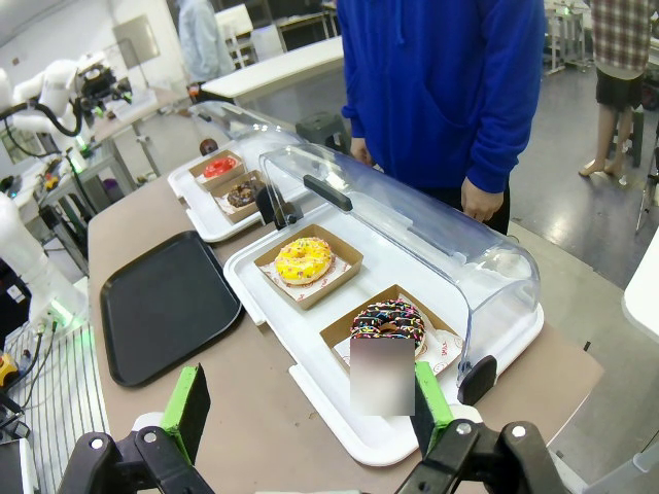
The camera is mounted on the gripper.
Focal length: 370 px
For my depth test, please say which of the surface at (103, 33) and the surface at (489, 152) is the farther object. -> The surface at (103, 33)
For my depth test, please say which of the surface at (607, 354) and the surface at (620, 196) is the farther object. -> The surface at (620, 196)
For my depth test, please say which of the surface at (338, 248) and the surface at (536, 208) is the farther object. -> The surface at (536, 208)
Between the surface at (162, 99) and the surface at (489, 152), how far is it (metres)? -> 2.13 m
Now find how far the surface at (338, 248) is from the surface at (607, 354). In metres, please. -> 1.22 m
